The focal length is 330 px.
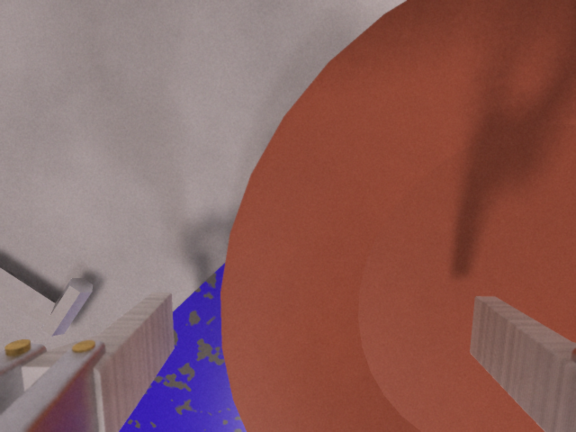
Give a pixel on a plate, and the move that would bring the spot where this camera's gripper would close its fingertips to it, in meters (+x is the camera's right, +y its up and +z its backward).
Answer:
(408, 223), offset (0.035, 0.034, -0.015)

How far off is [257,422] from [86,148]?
0.127 metres

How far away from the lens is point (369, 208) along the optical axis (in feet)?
0.415

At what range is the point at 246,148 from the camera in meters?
0.131

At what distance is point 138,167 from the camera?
0.436 feet

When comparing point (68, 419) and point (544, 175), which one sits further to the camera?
point (544, 175)

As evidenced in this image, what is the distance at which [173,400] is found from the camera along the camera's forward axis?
150 mm

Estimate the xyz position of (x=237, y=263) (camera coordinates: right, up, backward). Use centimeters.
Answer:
(-1.8, -1.7, -11.8)

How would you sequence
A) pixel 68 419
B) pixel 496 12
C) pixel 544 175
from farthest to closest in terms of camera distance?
pixel 544 175
pixel 496 12
pixel 68 419

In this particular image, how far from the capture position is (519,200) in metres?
0.128

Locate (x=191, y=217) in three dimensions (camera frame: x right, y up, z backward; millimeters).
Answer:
(-39, -1, -136)

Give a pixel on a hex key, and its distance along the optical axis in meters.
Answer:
(43, 303), 0.137 meters

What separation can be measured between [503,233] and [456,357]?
5.5 centimetres

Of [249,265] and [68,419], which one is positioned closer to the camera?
[68,419]

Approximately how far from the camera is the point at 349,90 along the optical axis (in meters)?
0.109

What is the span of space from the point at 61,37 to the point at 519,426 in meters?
0.244

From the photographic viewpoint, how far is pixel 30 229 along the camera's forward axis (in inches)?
5.44

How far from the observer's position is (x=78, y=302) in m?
0.136

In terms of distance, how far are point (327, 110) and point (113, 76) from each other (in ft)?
0.273
